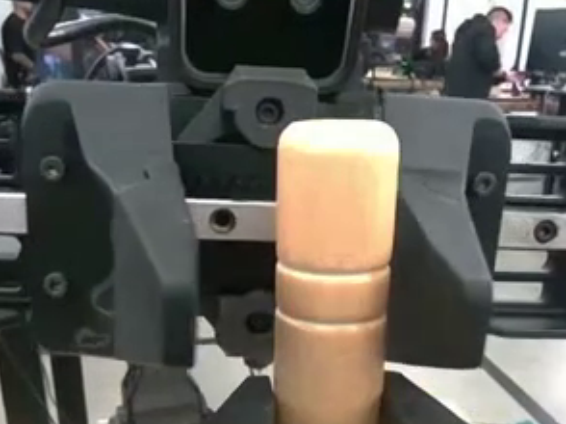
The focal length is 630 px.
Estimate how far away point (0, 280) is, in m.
0.159
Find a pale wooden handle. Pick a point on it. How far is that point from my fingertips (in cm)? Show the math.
Where the fingertips would meet: pixel (318, 400), depth ≈ 10.9 cm
Pale wooden handle: pixel (337, 155), depth ≈ 8.0 cm
Ahead = object depth − fingertip depth = 8.0 − 10.9 = -2.9 cm
Right of the fingertips ≈ 0.0 cm
Down from the fingertips ≈ -3.6 cm
Total distance = √(ahead² + right² + down²) = √((-2.9)² + 0.0² + (-3.6)²) = 4.6 cm
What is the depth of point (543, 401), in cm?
248.5
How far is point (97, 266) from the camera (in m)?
0.136
